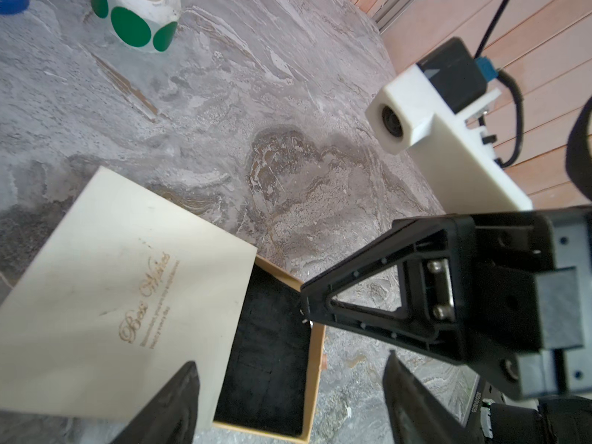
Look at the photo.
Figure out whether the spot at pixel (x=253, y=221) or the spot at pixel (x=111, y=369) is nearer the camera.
spot at pixel (x=111, y=369)
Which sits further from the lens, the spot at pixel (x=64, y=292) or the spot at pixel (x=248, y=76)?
spot at pixel (x=248, y=76)
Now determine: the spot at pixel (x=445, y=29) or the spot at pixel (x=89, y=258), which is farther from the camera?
spot at pixel (x=445, y=29)
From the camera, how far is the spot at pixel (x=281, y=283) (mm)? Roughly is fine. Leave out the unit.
182
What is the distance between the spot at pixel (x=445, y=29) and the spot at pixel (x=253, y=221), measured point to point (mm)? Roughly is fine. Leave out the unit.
660
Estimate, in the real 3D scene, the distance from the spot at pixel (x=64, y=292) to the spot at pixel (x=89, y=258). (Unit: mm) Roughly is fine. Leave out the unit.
14
